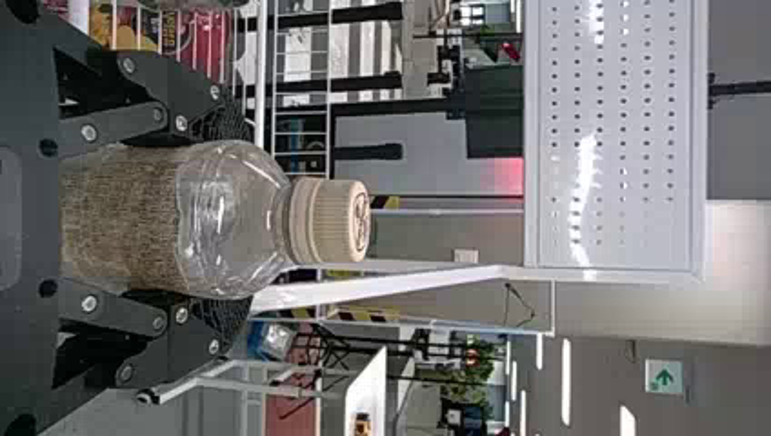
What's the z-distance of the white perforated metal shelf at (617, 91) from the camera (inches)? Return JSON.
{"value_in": 17.6}

